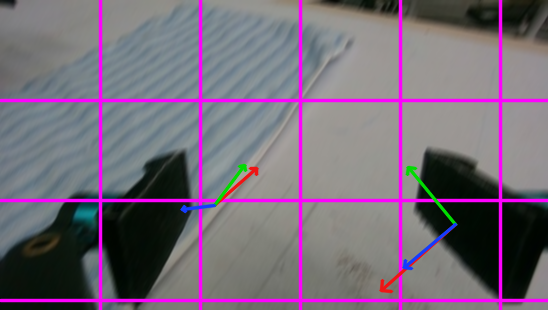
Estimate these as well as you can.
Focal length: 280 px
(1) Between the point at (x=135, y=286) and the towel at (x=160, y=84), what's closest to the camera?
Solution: The point at (x=135, y=286).
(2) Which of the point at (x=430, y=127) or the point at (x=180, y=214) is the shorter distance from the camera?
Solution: The point at (x=180, y=214).
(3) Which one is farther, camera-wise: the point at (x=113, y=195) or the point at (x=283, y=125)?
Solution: The point at (x=283, y=125).
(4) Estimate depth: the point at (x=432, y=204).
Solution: Roughly 8.9 cm.
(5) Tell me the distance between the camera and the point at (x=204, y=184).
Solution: Roughly 18.4 cm.
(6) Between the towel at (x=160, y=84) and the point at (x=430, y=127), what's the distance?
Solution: Roughly 23.6 cm.
